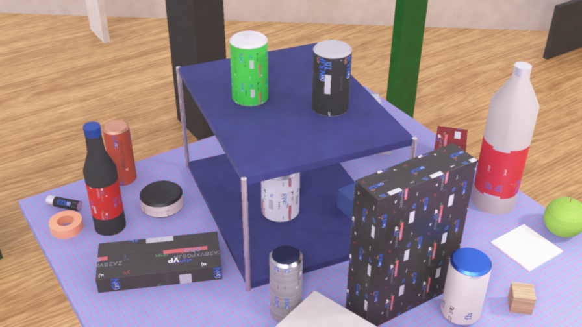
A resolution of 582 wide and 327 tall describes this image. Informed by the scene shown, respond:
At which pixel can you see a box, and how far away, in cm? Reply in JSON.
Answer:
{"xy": [158, 261], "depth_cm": 123.5}

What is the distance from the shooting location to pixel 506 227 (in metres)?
1.367

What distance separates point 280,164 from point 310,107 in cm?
18.4

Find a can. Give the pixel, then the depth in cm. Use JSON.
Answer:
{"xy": [466, 286], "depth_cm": 110.7}

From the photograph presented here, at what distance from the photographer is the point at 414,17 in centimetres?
279.1

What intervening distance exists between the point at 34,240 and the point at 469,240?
1.879m

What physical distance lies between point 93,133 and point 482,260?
692 millimetres

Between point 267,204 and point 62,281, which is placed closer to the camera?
point 62,281

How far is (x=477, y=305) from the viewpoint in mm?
1136

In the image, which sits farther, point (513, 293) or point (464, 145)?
point (464, 145)

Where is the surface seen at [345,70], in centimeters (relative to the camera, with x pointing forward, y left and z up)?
(118.4, -9.3, 15.8)

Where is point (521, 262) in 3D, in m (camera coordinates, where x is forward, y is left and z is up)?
(1.282, -0.424, -0.182)

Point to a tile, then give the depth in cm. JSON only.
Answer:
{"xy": [527, 247], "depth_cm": 131.5}

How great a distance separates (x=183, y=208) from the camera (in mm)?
1408

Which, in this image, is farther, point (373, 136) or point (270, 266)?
point (373, 136)

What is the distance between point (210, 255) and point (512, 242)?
57.1 centimetres

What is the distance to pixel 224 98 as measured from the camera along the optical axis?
128.3 cm

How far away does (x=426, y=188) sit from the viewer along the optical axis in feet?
3.392

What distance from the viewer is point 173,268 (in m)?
1.222

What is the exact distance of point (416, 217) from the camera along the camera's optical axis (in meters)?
1.059
